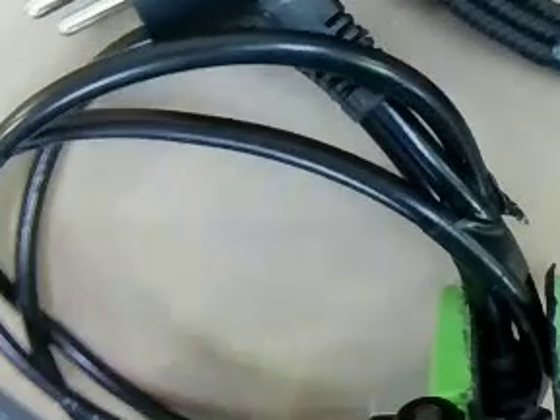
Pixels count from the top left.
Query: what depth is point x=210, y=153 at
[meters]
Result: 0.173 m
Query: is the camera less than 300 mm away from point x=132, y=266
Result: Yep
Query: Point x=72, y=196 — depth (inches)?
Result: 7.6 in
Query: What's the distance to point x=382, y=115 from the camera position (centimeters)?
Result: 13.6 cm
